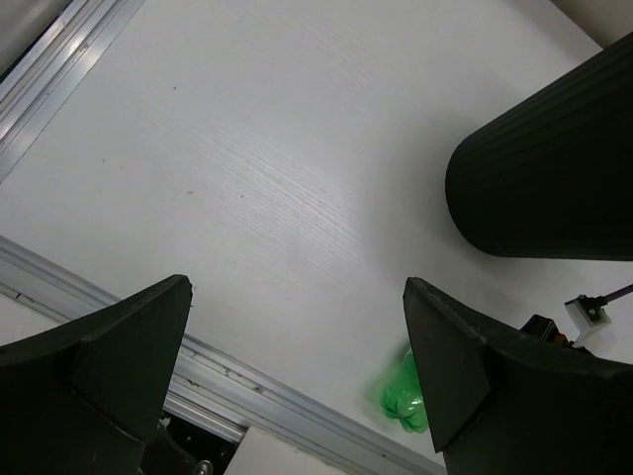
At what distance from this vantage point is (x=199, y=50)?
1.450 feet

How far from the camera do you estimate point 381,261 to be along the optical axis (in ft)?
1.584

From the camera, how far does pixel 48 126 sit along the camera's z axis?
391mm

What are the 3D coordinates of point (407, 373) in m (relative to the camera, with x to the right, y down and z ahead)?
(0.114, 0.152, 0.444)

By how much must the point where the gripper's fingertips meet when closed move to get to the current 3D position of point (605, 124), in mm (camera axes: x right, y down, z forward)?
(237, -108, 150)

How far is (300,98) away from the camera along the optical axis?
0.472 m

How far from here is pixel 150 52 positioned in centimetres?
42.7

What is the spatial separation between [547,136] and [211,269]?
0.358m

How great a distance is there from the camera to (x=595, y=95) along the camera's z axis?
0.309 meters

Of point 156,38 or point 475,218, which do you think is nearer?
point 156,38

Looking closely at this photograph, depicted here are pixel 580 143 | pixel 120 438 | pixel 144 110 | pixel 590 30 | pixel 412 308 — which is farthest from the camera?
pixel 590 30

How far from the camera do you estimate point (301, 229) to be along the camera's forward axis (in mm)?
458

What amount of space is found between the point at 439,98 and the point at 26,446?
56.4 cm

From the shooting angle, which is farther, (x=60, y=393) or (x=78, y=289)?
(x=78, y=289)

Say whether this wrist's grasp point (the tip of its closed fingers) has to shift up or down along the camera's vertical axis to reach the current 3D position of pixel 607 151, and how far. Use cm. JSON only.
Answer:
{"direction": "up", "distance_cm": 8.6}

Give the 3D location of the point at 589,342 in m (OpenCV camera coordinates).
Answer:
(0.286, 0.103, 0.391)

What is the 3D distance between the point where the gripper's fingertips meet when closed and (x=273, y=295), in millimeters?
297

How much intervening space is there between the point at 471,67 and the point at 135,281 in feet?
1.717

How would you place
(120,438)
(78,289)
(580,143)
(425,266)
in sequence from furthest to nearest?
(425,266)
(78,289)
(580,143)
(120,438)

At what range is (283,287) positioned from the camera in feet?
1.462

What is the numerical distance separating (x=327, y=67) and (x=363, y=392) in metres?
0.400

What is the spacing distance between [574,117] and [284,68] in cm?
31.0

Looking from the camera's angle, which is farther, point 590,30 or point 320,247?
point 590,30

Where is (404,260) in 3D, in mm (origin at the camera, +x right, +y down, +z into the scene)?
(120, 25, 492)

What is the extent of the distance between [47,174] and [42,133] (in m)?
0.043

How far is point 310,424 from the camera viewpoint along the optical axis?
0.441 meters

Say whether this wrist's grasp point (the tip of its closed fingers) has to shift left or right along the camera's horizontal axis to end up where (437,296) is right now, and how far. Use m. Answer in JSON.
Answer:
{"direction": "right", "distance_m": 0.044}
